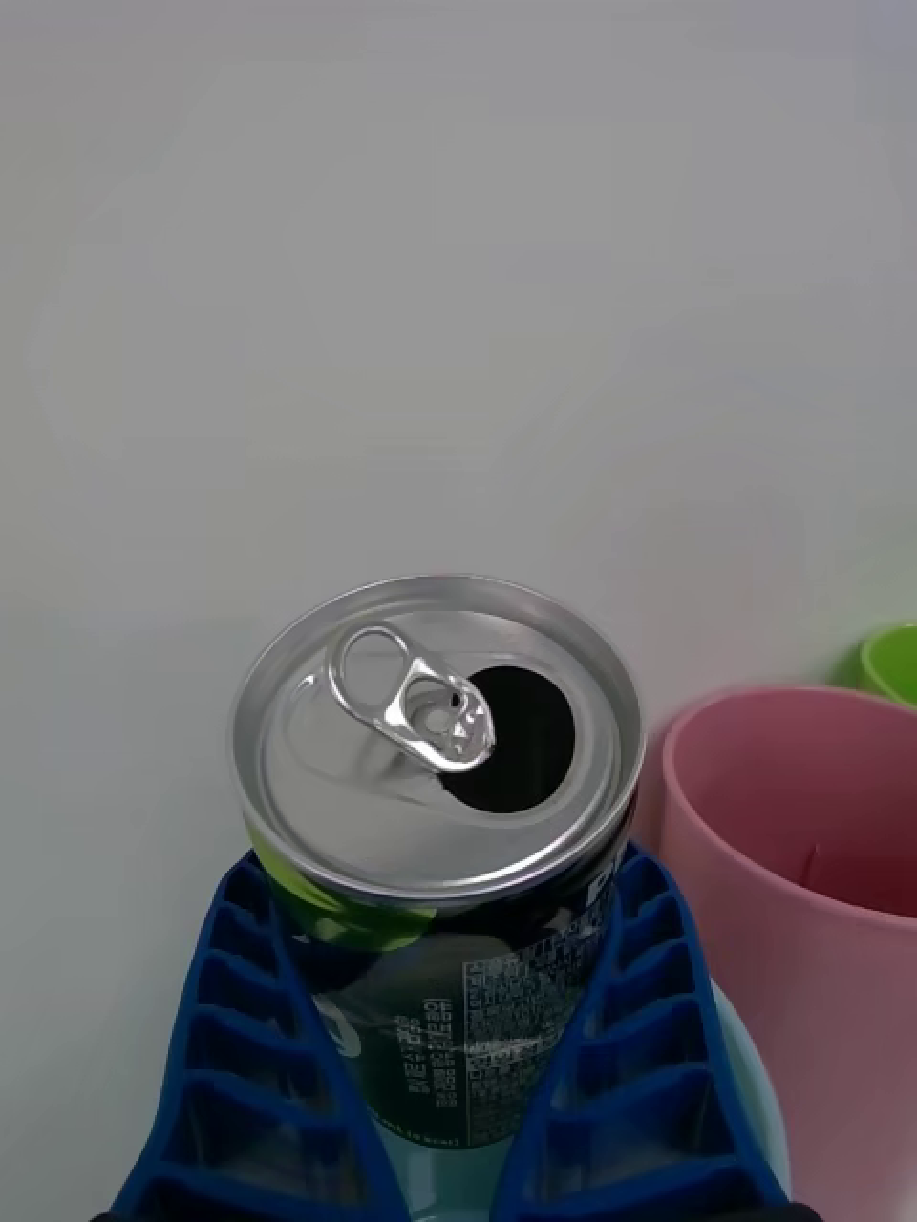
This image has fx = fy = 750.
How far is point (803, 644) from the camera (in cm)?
42.3
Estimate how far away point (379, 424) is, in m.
0.24
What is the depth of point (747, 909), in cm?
29.5
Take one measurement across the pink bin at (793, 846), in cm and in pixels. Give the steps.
Real size ≈ 20.1 cm
Edges: (789, 688), (789, 1125)
Apparent size = 1125 - 688 = 437 px
